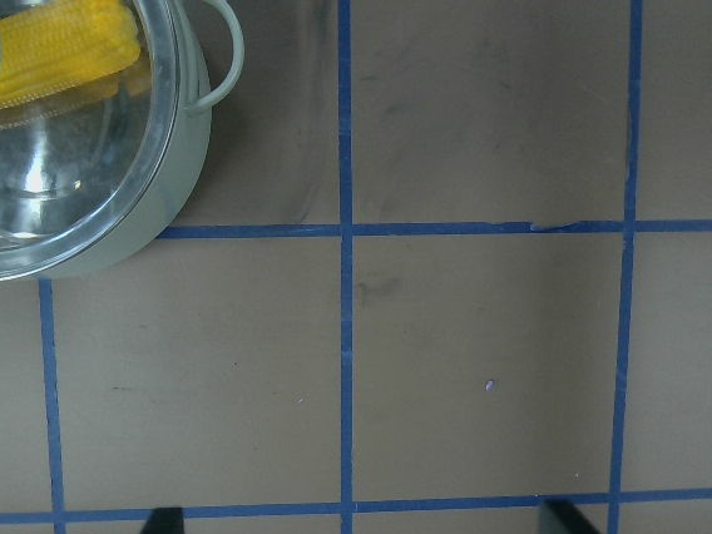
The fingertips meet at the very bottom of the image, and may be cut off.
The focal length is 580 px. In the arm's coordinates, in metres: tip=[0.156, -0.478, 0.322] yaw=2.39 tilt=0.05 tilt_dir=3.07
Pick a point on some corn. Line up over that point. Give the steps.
Corn: at (62, 44)
Where the gripper would land: (315, 346)
Offset right in the image ≈ -0.158 m
Offset up in the image ≈ 0.207 m
Image right, in the arm's axes = (cos(yaw), sin(yaw)) = (cos(2.39), sin(2.39)) = (-0.731, 0.683)
Image up, in the arm's axes = (-sin(yaw), cos(yaw)) = (-0.683, -0.731)
Move = offset right × image right + offset up × image up = -0.158 × (-0.731, 0.683) + 0.207 × (-0.683, -0.731) = (-0.026, -0.259) m
Goal = tip + move = (0.156, -0.478) + (-0.026, -0.259) = (0.130, -0.737) m
Distance to move = √((-0.026)² + (-0.259)²) = 0.260 m
Lined up to begin with (within 0.02 m)? 0.260 ≥ 0.02, so no
